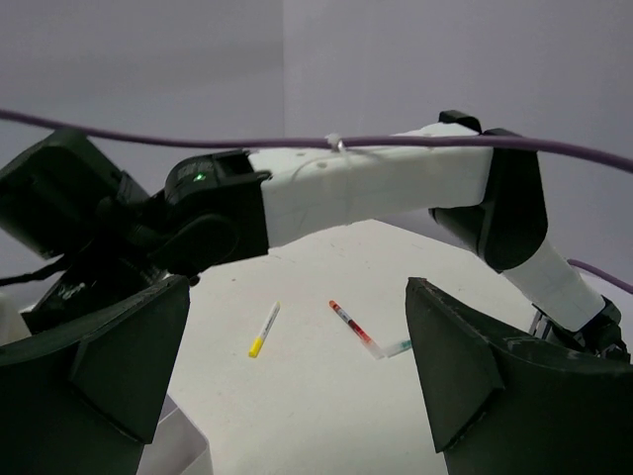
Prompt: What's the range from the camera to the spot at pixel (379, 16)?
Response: Approx. 81.5 centimetres

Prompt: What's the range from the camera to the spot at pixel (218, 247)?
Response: Approx. 24.3 centimetres

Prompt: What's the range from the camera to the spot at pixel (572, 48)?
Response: Approx. 64.3 centimetres

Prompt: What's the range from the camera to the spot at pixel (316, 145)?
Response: Approx. 28.9 centimetres

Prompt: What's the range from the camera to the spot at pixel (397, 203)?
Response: Approx. 29.4 centimetres

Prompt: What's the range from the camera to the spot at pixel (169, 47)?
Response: Approx. 75.0 centimetres

